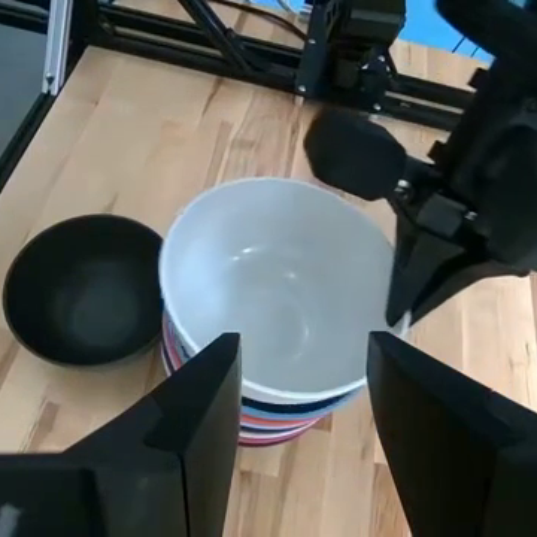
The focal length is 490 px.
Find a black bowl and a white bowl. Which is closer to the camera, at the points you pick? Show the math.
Black bowl: at (81, 288), depth ≈ 47.9 cm
White bowl: at (276, 260), depth ≈ 33.9 cm
Compare the depths: 33.9 < 47.9
Answer: white bowl
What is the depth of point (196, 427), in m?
0.064
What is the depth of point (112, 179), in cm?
57.8
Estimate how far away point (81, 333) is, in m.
0.461
